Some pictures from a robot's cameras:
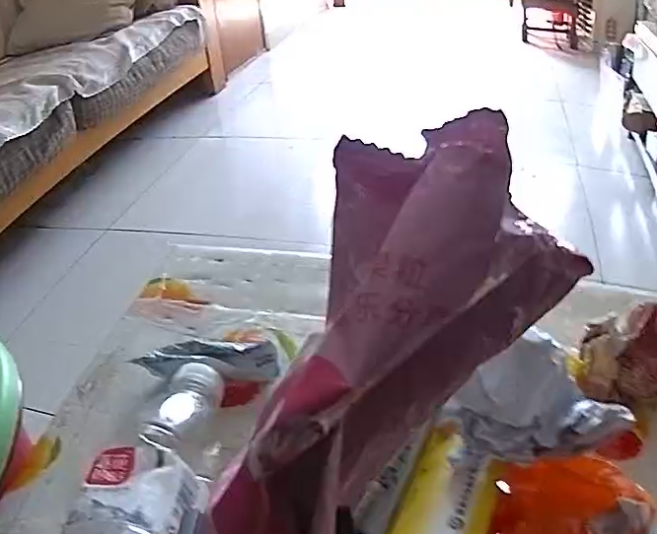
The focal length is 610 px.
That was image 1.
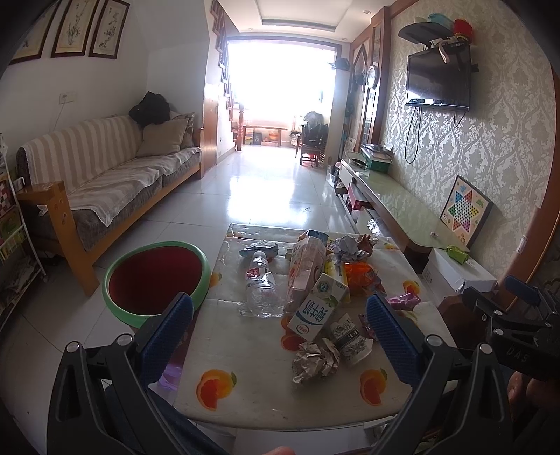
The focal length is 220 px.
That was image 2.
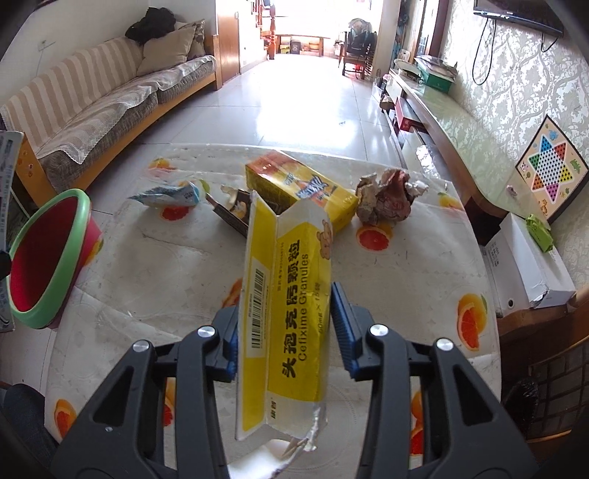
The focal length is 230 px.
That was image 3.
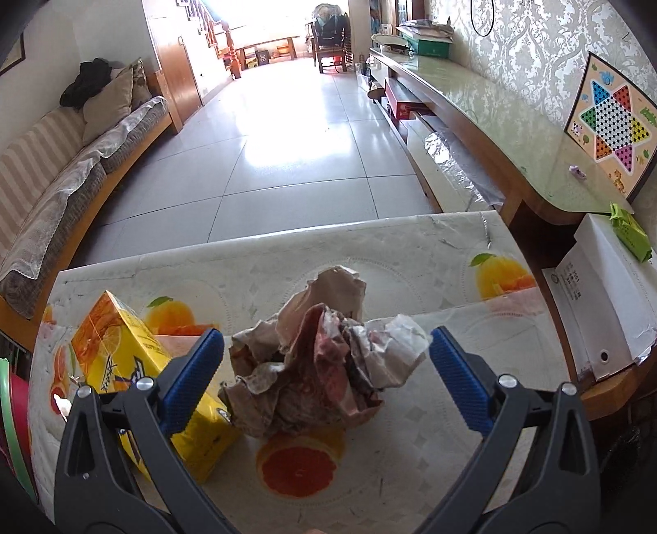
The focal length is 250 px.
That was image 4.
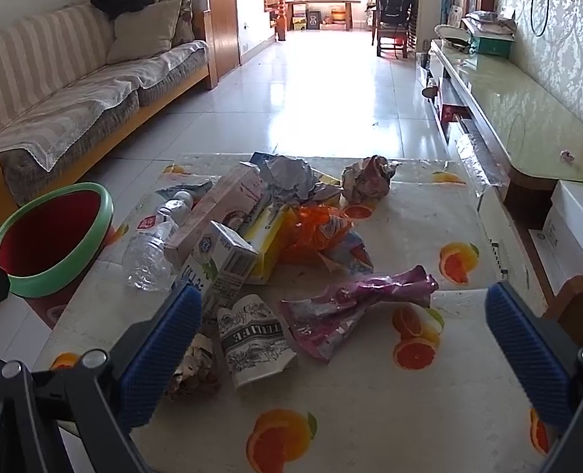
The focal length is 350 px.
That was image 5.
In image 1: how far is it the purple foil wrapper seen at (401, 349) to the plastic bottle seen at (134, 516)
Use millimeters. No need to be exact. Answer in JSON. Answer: {"answer_mm": 195}
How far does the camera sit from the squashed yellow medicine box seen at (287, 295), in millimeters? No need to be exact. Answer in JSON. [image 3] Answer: {"answer_mm": 102}
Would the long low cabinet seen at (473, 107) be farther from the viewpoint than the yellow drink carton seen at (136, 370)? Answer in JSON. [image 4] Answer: {"answer": true}
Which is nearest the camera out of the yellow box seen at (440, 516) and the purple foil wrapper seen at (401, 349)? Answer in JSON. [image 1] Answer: {"answer": "purple foil wrapper"}
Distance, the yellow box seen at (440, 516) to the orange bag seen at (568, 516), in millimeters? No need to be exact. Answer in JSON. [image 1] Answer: {"answer_mm": 56}
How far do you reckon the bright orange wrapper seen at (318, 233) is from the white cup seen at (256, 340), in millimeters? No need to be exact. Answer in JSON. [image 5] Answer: {"answer_mm": 135}
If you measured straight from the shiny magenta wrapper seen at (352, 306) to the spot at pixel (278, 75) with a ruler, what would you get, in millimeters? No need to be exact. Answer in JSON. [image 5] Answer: {"answer_mm": 2541}
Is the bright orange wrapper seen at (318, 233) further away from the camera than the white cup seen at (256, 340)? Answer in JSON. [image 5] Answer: {"answer": true}
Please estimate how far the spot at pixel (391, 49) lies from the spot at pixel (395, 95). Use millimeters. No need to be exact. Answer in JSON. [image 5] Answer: {"answer_mm": 1300}
